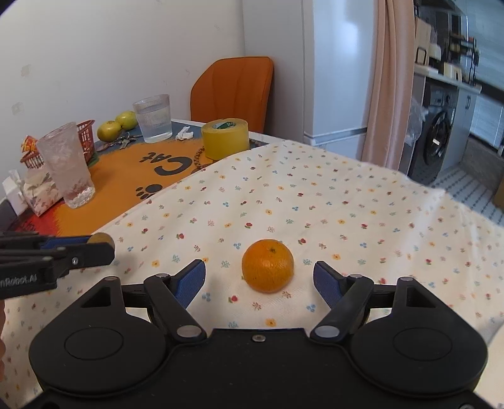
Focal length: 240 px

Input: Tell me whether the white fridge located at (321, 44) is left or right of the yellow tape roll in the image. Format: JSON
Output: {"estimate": "right"}
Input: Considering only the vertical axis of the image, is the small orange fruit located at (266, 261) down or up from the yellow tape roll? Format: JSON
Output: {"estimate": "down"}
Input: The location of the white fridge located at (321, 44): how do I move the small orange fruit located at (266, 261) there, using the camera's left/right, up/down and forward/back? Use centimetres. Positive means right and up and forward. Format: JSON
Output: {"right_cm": 20.3, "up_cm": 58.7, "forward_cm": 45.9}
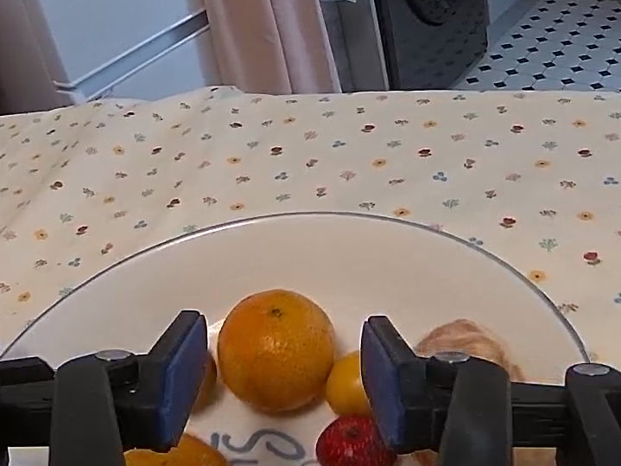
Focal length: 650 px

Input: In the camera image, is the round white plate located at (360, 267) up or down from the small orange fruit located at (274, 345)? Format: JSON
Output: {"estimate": "up"}
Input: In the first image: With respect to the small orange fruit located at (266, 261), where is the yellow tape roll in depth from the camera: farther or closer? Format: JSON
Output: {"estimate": "farther"}
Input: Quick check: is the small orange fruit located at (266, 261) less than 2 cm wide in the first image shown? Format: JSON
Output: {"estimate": false}
